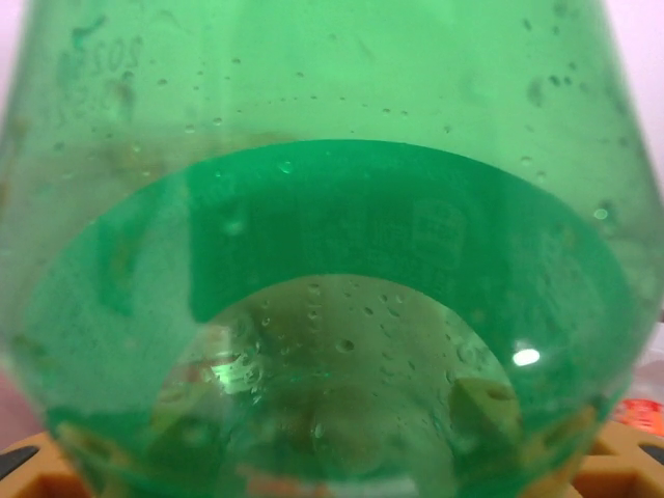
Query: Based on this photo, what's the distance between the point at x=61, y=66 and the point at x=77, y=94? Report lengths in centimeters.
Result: Around 2.0 cm.
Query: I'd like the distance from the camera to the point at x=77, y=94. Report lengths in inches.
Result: That's 8.3 in.
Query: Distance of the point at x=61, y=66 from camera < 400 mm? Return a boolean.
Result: true
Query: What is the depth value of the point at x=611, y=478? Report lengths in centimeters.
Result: Depth: 5.5 cm.
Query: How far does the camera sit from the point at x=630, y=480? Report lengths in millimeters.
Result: 54 mm or so.
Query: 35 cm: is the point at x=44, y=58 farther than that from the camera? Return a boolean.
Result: false
